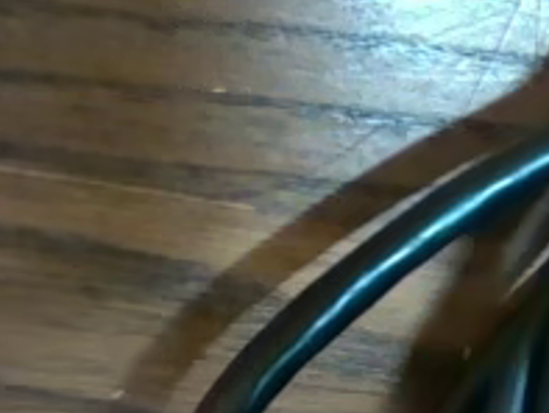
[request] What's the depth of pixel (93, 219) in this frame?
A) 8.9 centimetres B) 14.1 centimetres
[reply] A
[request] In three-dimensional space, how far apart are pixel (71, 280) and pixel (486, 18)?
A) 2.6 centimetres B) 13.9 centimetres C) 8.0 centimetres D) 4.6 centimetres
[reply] D
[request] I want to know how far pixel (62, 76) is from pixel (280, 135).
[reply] 1.9 centimetres.
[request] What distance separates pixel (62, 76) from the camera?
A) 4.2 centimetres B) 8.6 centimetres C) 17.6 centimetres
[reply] B
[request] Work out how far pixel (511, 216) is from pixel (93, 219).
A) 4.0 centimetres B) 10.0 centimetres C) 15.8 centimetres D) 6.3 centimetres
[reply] A
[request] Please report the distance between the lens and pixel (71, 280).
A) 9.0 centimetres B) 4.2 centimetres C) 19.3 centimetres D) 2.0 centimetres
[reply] A
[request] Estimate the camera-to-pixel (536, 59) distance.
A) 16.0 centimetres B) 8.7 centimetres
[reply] B
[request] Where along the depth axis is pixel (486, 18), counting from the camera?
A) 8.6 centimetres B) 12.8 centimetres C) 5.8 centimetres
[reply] A
